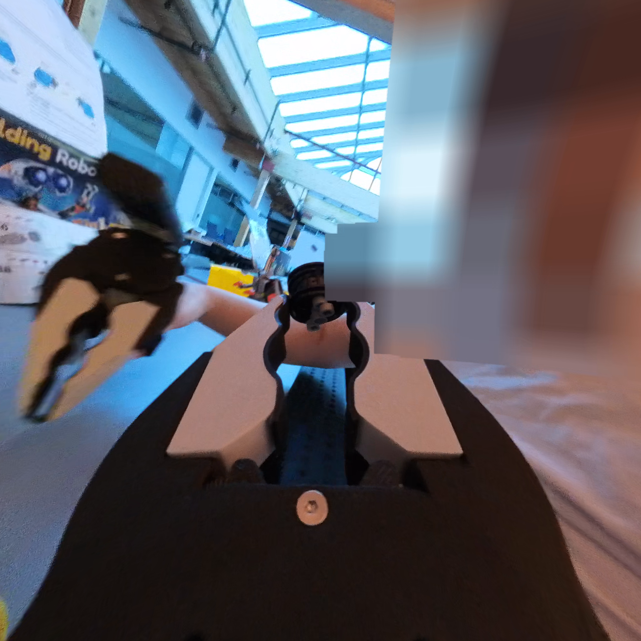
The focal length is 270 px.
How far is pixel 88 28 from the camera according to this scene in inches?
89.88

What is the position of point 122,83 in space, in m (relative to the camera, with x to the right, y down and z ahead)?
(-3.003, -3.596, 4.082)

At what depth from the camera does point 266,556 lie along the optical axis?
0.044 m

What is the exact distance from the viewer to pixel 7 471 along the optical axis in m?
0.175

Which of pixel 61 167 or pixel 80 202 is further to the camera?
pixel 80 202

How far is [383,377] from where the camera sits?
0.273 ft

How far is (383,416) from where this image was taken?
0.233 ft

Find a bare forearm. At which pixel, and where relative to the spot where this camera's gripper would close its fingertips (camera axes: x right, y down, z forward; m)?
(222,308), offset (-0.119, 0.000, 0.176)

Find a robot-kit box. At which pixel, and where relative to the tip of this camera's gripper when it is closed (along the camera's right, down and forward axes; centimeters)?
(38, 180), offset (-37.6, -17.3, 20.7)

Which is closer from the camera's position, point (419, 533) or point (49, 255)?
point (419, 533)

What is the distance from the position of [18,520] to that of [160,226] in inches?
8.15

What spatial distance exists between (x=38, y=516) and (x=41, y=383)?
0.079 meters

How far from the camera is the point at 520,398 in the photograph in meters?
0.217

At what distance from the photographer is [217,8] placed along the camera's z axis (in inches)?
131.80

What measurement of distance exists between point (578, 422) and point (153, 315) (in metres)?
0.325

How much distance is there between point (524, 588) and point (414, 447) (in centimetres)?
2.7

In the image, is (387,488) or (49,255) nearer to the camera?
(387,488)

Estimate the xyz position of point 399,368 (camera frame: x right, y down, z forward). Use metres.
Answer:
(0.025, 0.015, 0.086)

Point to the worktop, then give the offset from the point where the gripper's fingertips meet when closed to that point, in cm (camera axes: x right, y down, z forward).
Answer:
[104,433], offset (-18.5, 11.2, 7.8)

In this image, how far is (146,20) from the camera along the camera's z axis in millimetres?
3853
